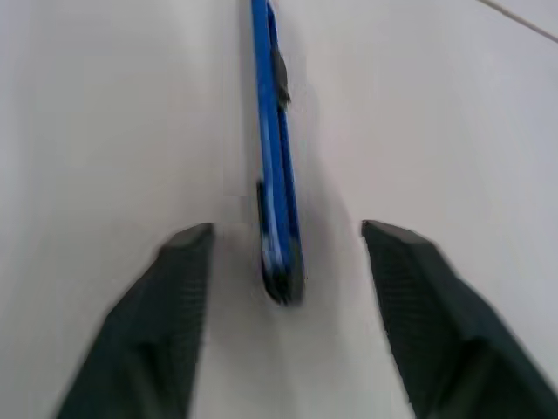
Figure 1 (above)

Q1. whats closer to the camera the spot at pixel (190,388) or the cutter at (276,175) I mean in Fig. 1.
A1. The spot at pixel (190,388)

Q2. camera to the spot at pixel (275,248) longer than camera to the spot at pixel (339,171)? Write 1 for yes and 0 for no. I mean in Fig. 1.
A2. 0

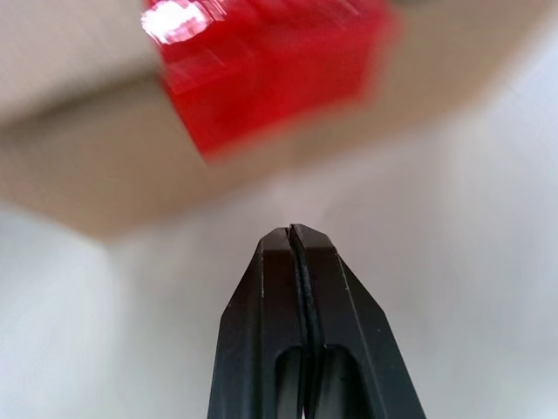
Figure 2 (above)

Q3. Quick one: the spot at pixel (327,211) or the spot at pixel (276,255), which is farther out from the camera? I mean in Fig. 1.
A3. The spot at pixel (327,211)

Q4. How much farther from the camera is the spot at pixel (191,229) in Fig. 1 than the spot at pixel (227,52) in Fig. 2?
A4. 29 millimeters

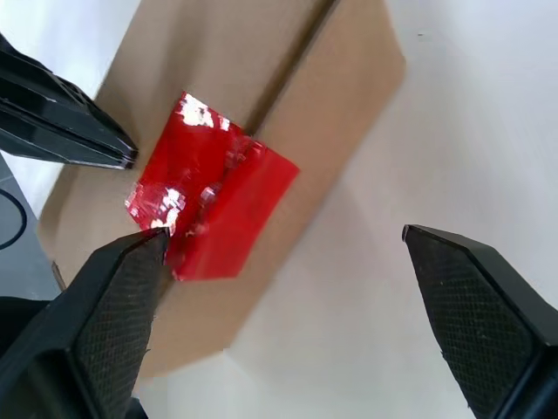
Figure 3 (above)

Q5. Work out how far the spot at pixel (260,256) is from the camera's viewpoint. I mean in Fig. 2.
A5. 74 millimeters

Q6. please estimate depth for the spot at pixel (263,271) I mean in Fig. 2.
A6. 69 millimeters

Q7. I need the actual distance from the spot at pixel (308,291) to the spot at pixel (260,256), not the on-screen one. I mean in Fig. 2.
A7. 14 millimeters

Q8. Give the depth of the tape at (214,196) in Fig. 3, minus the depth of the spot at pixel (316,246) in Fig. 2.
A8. 25 millimeters

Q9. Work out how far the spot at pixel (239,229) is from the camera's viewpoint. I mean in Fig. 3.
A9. 110 millimeters

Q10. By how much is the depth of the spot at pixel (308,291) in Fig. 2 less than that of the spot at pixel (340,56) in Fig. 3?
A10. 36 millimeters

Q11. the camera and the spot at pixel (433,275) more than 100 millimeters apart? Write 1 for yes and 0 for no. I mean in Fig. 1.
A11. 0

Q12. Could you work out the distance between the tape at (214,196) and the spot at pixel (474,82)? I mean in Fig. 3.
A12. 102 millimeters

